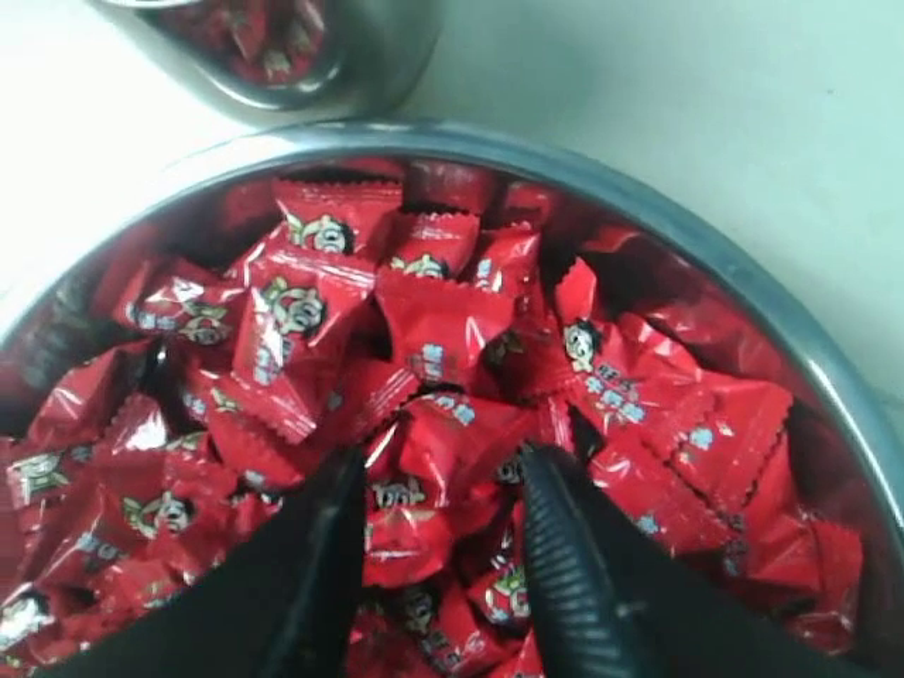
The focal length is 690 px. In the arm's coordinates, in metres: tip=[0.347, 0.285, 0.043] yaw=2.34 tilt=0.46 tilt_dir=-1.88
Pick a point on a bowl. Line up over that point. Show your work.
Bowl: at (745, 328)
Spot straight below the gripper: (477, 464)
Offset right in the picture ≈ 0.053 m
Offset up in the picture ≈ 0.031 m
Picture right, in the arm's axes = (cos(yaw), sin(yaw)) = (cos(2.34), sin(2.34)) = (-0.696, 0.718)
Picture up, in the arm's axes = (-sin(yaw), cos(yaw)) = (-0.718, -0.696)
Move = offset right × picture right + offset up × picture up = 0.053 × (-0.696, 0.718) + 0.031 × (-0.718, -0.696) = (-0.059, 0.016) m
New position = tip + move = (0.347, 0.285) + (-0.059, 0.016) = (0.288, 0.301) m
Distance to move = √((-0.059)² + 0.016²) = 0.061 m
Lined up already (within 0.02 m)? 0.061 ≥ 0.02, so no
